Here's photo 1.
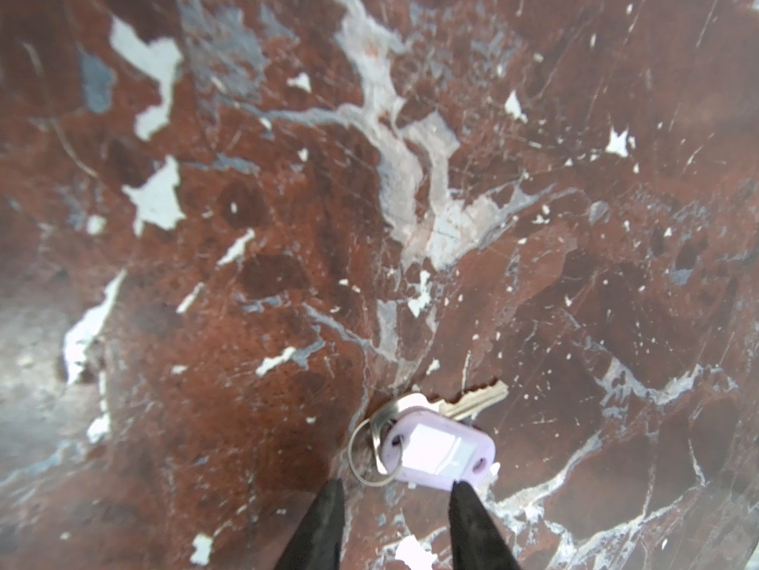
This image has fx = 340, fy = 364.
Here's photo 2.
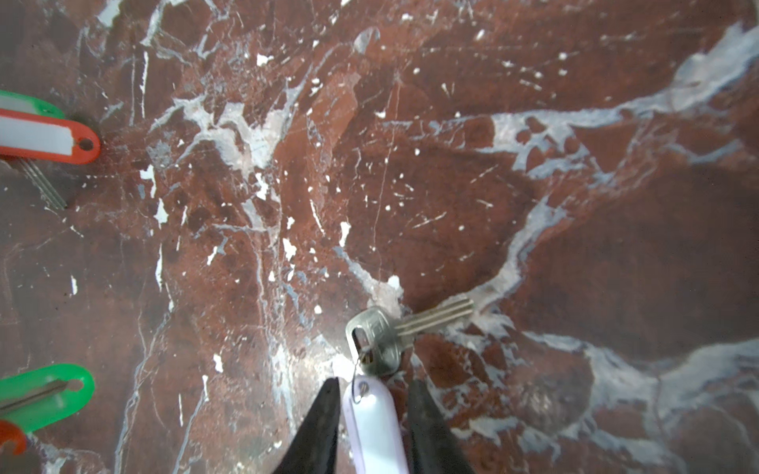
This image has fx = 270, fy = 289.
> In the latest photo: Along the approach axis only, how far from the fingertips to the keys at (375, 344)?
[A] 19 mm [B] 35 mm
A
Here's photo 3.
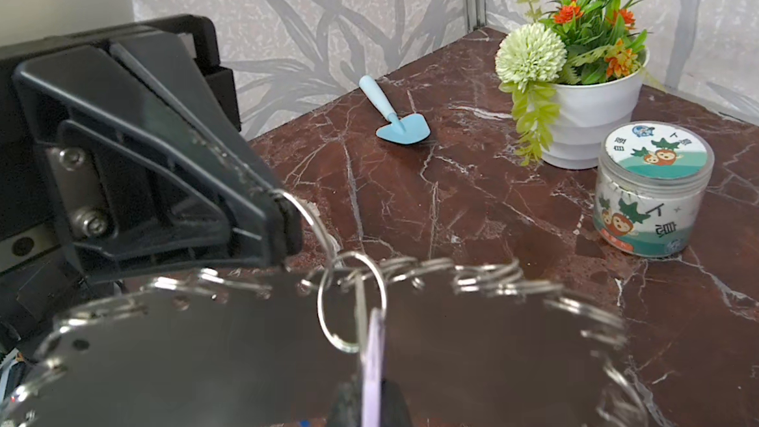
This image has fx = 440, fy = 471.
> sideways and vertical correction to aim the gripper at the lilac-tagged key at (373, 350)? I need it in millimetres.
Right: 3 mm; up: 15 mm
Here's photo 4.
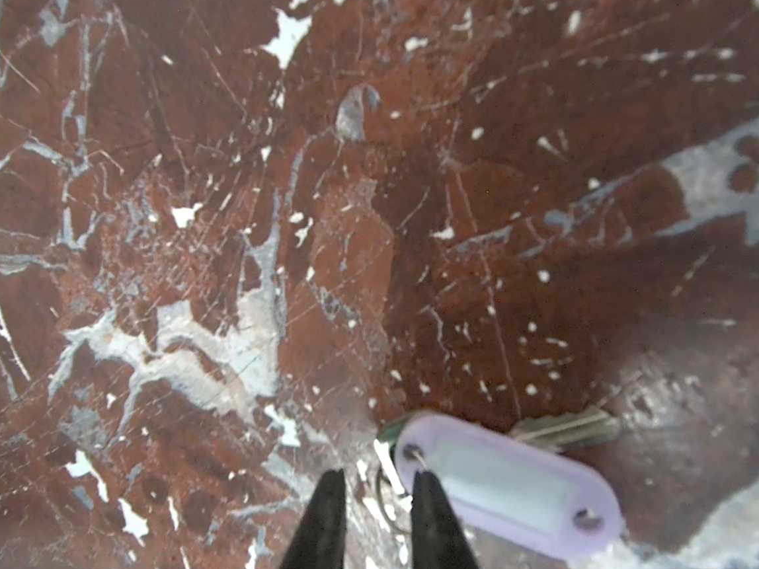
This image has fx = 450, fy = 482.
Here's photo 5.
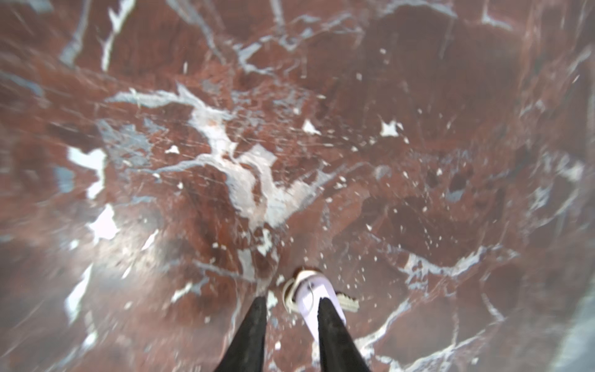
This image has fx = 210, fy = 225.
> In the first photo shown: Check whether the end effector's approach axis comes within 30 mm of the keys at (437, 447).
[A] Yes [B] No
A
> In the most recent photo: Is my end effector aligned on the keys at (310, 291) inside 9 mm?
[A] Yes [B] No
B
